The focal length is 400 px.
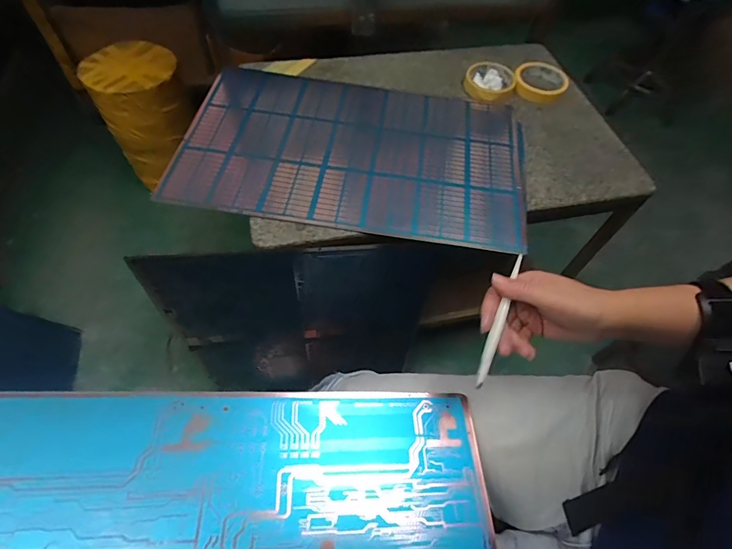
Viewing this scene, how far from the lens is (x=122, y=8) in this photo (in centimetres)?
103.5

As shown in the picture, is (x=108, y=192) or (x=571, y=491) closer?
(x=571, y=491)

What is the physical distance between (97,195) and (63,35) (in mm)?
417

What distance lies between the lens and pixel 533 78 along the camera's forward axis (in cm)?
79.3

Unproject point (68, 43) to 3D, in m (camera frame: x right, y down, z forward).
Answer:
(-0.796, -0.618, 1.078)

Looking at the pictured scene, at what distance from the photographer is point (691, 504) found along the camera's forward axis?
30.2cm

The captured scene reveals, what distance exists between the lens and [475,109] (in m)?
0.697

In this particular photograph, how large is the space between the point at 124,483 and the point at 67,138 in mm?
1270

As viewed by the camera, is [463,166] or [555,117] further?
[555,117]

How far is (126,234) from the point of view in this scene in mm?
1021

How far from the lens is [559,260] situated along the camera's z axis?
107.9 centimetres

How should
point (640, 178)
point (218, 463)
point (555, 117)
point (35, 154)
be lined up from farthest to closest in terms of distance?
point (35, 154)
point (555, 117)
point (640, 178)
point (218, 463)

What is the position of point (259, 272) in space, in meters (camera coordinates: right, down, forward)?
(-0.150, -0.003, 0.564)

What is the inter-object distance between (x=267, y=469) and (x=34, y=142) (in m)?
1.341

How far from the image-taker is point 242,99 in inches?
29.63

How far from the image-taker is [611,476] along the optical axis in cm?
38.8

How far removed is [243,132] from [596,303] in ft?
1.726

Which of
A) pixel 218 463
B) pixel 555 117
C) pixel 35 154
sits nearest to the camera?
pixel 218 463

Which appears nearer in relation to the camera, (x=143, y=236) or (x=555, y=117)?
(x=555, y=117)

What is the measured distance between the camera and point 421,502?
37.7 cm

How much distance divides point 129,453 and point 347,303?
0.369 meters

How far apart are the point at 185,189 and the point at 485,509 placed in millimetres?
521

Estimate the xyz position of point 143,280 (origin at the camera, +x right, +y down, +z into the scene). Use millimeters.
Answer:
(-297, 7, 540)
